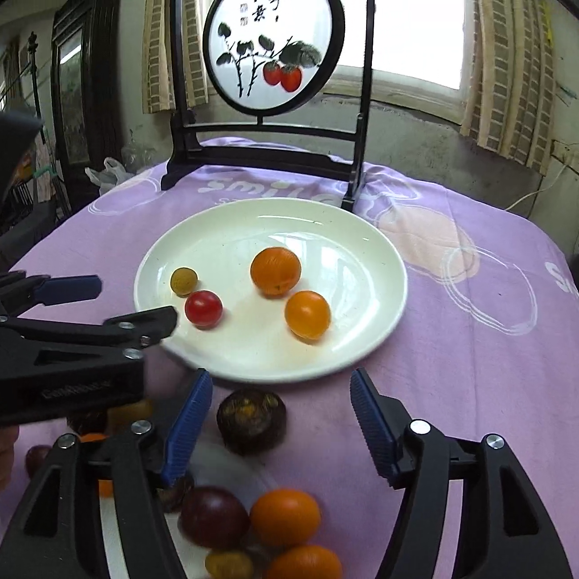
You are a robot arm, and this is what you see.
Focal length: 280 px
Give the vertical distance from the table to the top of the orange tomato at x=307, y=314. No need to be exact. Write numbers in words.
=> four centimetres
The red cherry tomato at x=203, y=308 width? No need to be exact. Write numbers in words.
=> three centimetres
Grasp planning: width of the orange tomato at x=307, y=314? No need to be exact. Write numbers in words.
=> four centimetres
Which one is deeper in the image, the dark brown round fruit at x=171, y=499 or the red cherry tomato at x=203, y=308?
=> the red cherry tomato
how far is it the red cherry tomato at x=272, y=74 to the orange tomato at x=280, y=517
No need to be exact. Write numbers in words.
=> fifty centimetres
